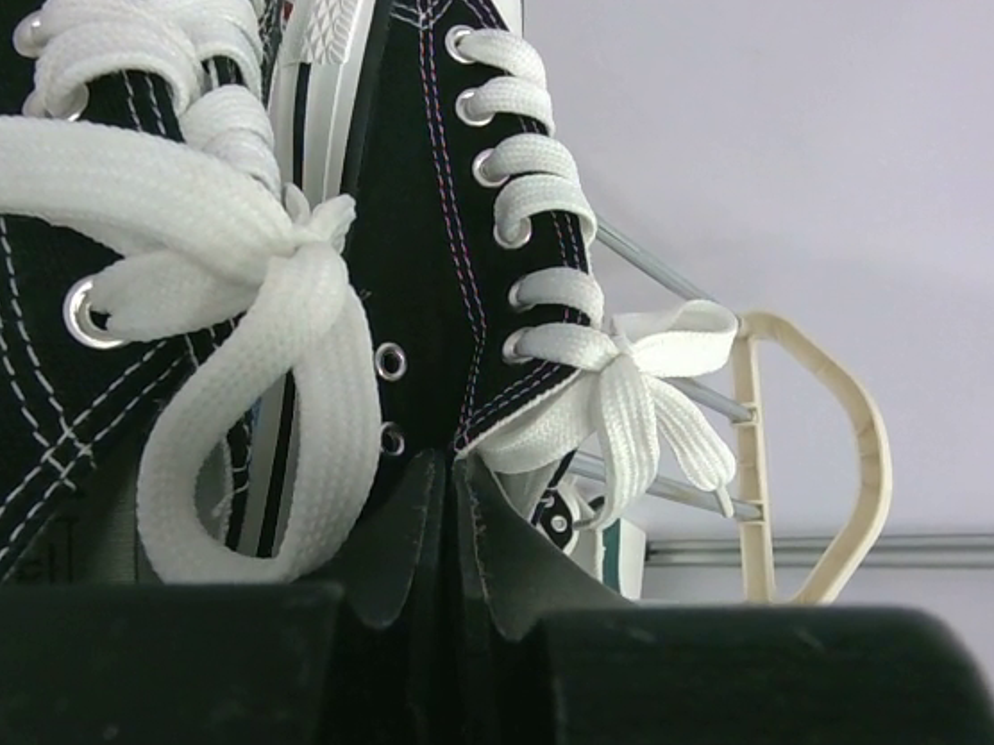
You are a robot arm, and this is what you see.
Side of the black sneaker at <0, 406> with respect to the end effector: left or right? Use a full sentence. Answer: The lateral correction needed for the black sneaker at <0, 406> is to the left.
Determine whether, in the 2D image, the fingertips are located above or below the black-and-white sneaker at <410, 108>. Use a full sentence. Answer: The fingertips appear below the black-and-white sneaker at <410, 108> in the 2D image.
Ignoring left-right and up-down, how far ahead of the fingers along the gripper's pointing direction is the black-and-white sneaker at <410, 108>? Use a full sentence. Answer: Depth-wise, along the approach, the black-and-white sneaker at <410, 108> lies in front of the fingers by 62 millimeters.
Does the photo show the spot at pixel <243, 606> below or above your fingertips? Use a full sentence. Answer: In the photo, the spot at pixel <243, 606> is below the fingertips.
